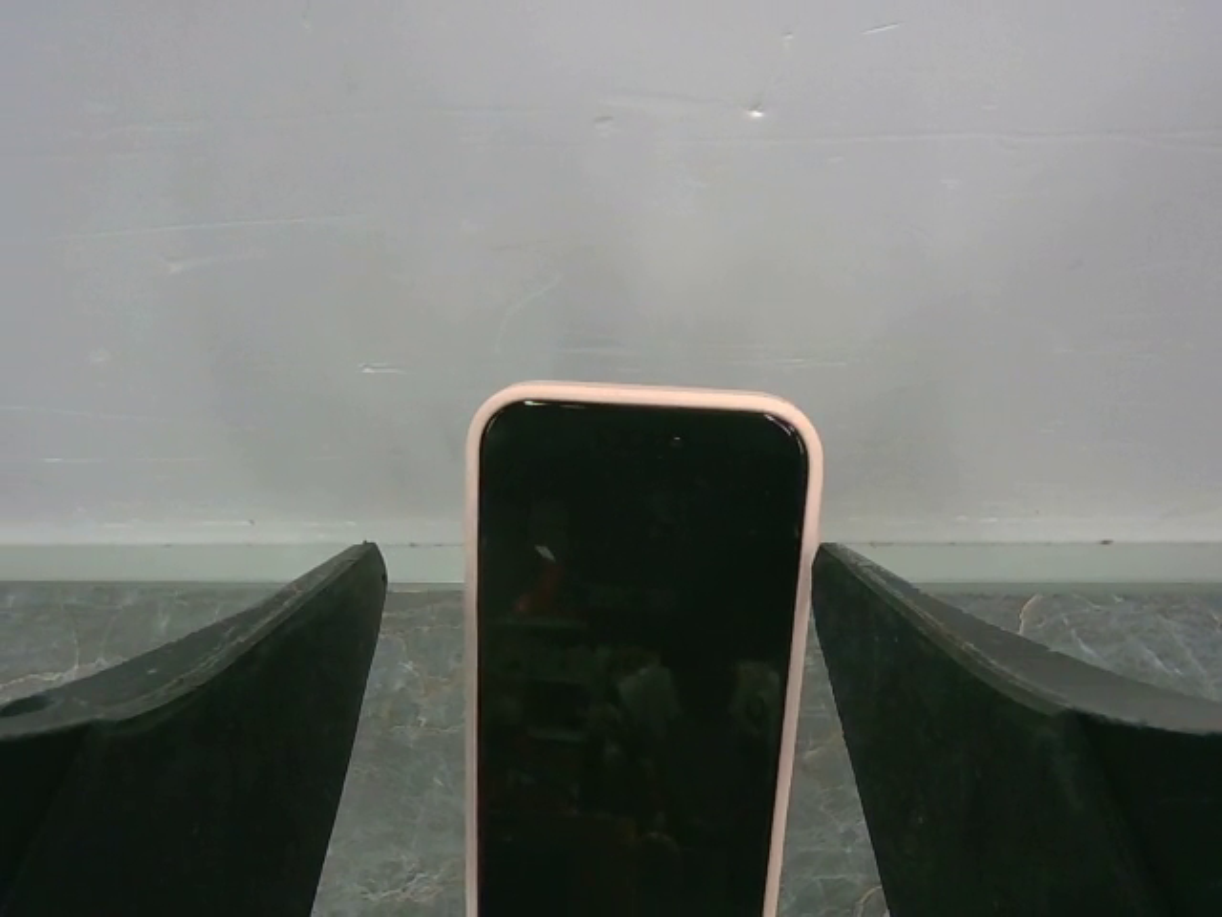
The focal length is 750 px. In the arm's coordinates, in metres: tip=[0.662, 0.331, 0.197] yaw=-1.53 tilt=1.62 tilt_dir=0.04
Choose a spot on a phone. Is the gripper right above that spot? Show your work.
Phone: pixel (642, 520)
Where the gripper would land: (604, 618)
Gap right in the image ≈ 0.010 m
Gap up in the image ≈ 0.014 m
Image right, in the arm's axes = (cos(yaw), sin(yaw)) = (cos(-1.53), sin(-1.53)) = (0.041, -0.999)
Image up, in the arm's axes = (-sin(yaw), cos(yaw)) = (0.999, 0.041)
Move = gap right × image right + gap up × image up = 0.010 × (0.041, -0.999) + 0.014 × (0.999, 0.041) = (0.014, -0.009) m
Target = tip + move = (0.662, 0.331) + (0.014, -0.009) = (0.676, 0.322) m
Length of the move = √(0.014² + (-0.009)²) = 0.017 m
Lined up (within 0.02 m)? 0.017 < 0.02, so yes
